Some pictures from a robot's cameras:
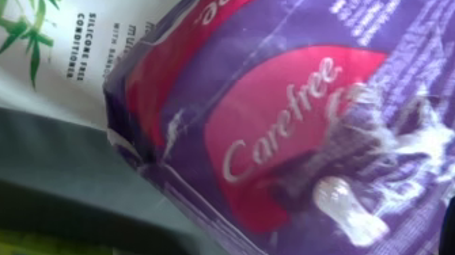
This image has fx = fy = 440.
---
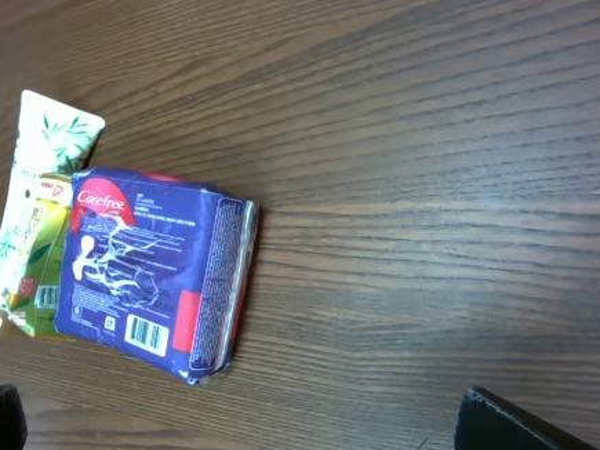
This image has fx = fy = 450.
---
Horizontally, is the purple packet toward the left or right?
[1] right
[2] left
[2] left
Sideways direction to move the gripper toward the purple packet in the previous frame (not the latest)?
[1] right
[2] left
[1] right
